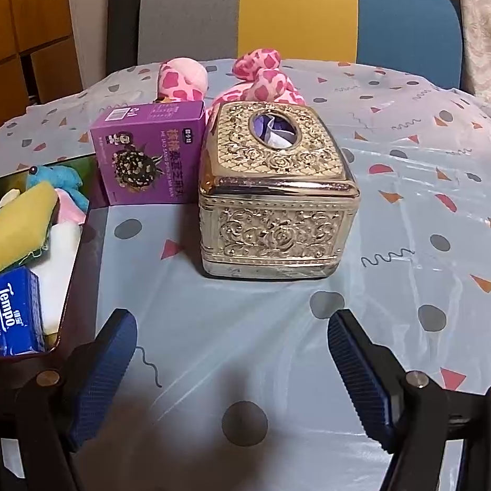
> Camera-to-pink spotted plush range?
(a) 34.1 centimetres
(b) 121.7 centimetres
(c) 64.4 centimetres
(a) 34.1 centimetres
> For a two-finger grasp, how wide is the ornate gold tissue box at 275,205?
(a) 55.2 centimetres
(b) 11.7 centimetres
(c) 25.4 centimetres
(b) 11.7 centimetres
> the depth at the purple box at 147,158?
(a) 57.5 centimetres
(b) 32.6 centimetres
(b) 32.6 centimetres
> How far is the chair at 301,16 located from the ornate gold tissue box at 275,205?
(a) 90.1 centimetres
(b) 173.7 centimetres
(a) 90.1 centimetres
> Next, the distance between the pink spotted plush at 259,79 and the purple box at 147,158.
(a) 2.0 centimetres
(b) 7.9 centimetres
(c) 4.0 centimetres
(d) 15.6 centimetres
(d) 15.6 centimetres
